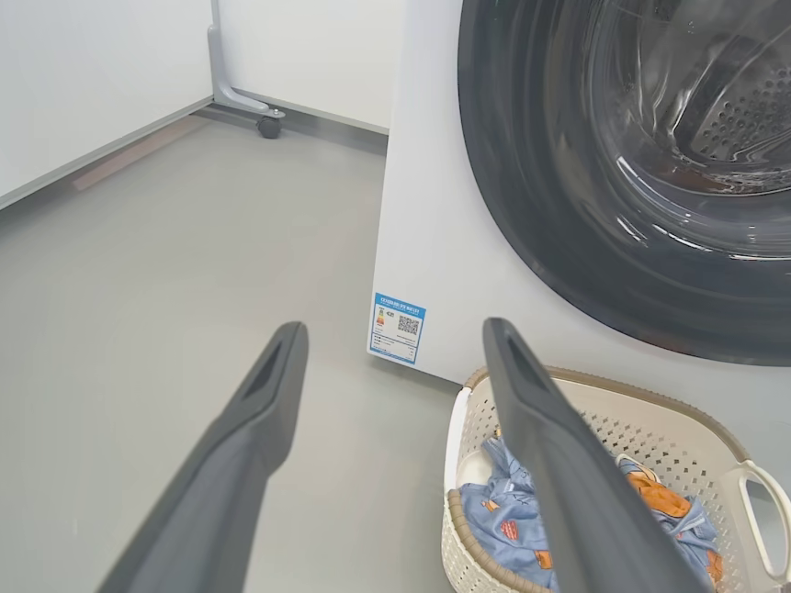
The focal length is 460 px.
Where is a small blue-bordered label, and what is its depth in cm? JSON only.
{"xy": [398, 328], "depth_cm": 52.9}
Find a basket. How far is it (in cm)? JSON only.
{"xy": [663, 447], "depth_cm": 45.9}
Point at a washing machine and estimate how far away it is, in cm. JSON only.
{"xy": [423, 161], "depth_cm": 39.1}
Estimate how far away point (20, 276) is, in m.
0.670
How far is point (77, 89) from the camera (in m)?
0.784
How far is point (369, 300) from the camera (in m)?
0.717
